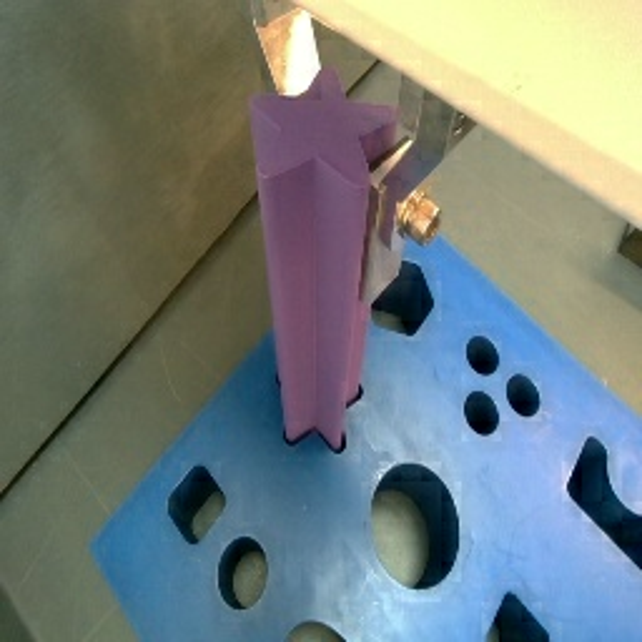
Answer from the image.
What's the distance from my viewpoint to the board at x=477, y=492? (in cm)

19.5 centimeters

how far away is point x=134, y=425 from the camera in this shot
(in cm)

25.2 centimeters

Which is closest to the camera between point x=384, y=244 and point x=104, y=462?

Point x=384, y=244

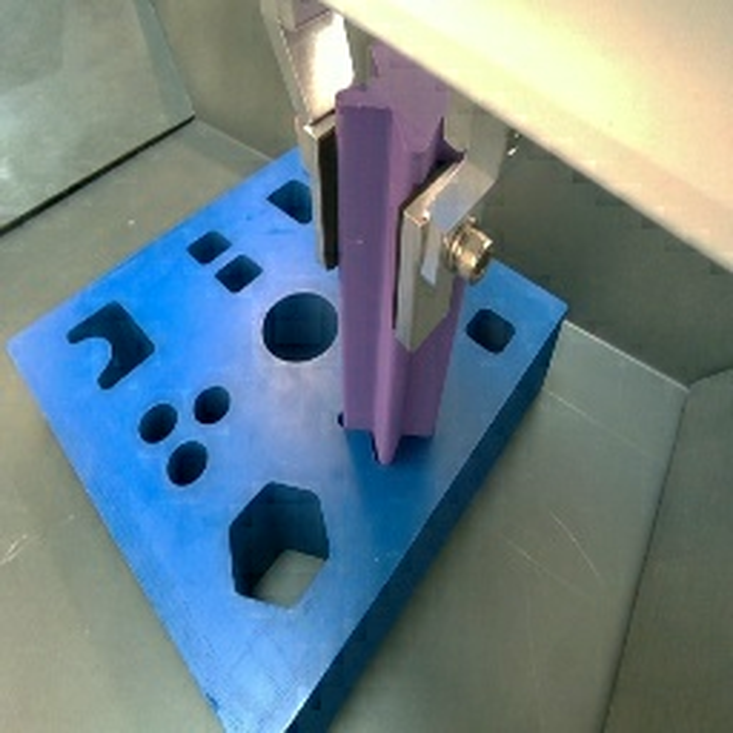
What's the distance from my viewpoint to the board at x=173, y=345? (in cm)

24.8 centimeters

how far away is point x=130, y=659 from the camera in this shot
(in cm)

21.1 centimeters

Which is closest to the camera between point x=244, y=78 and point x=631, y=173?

Point x=631, y=173

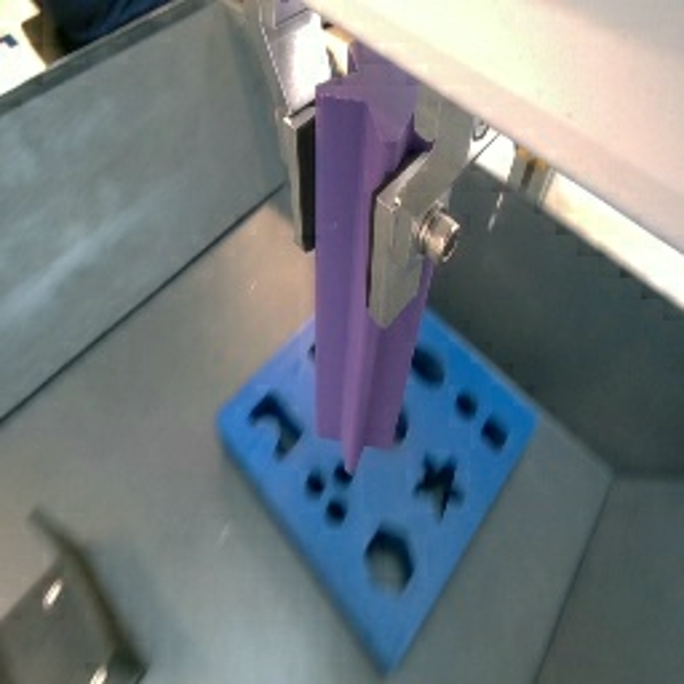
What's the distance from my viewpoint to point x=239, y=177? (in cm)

58.8 centimeters

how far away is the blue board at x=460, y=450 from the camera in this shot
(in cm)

39.5 centimeters

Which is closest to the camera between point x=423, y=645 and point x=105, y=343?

Point x=423, y=645

